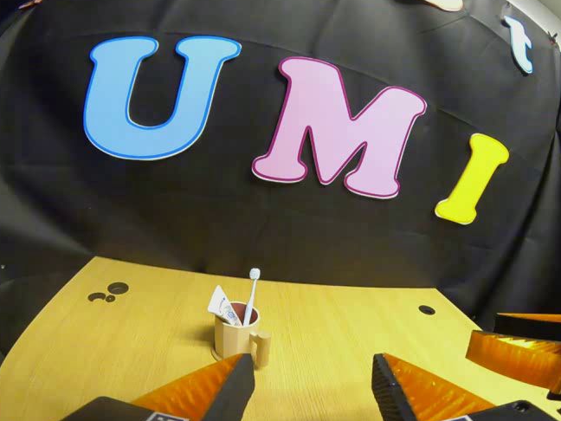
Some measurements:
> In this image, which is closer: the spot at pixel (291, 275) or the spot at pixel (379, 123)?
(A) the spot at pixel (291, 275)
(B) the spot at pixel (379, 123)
(B) the spot at pixel (379, 123)
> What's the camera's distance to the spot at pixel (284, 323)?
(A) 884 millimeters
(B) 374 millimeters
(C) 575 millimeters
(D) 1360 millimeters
(C) 575 millimeters
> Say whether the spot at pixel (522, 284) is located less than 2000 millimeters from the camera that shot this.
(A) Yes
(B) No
(A) Yes
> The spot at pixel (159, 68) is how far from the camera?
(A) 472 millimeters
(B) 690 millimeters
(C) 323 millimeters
(A) 472 millimeters
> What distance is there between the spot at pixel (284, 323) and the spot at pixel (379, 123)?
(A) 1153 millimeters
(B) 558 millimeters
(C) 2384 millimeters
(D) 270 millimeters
(B) 558 millimeters
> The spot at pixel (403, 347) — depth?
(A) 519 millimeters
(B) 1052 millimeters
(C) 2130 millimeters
(A) 519 millimeters
